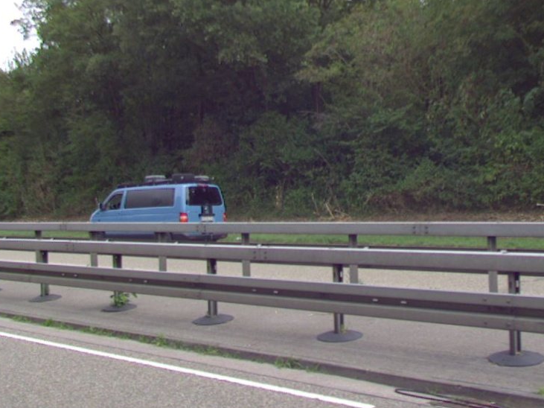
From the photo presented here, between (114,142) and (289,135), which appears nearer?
(289,135)

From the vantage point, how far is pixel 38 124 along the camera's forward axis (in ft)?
157

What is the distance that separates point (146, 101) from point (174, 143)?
2.79m

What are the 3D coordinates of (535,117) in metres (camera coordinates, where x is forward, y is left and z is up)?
(30.88, -11.04, 3.53)

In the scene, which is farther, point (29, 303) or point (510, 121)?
point (510, 121)

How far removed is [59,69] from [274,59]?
440 inches

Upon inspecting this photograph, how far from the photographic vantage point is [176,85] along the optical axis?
35257mm

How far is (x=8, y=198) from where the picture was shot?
47.3 meters

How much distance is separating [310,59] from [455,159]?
6806mm

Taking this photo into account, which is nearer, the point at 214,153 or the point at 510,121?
the point at 510,121

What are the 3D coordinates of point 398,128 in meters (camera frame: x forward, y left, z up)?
(27.80, -4.77, 2.76)

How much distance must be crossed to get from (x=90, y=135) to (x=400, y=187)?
25.0m

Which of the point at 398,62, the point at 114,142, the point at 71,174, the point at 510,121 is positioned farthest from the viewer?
the point at 71,174

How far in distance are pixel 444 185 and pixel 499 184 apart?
7.75ft

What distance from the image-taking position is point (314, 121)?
35290mm

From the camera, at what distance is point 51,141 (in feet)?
153

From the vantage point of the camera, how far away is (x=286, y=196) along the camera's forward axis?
3314 cm

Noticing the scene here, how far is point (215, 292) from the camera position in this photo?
880cm

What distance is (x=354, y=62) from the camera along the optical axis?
35108 mm

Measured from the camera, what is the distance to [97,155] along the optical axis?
43716mm

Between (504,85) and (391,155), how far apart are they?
194 inches

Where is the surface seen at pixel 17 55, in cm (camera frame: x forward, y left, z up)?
(4644, 1579, 896)

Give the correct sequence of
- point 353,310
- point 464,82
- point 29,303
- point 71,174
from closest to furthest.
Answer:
point 353,310, point 29,303, point 464,82, point 71,174
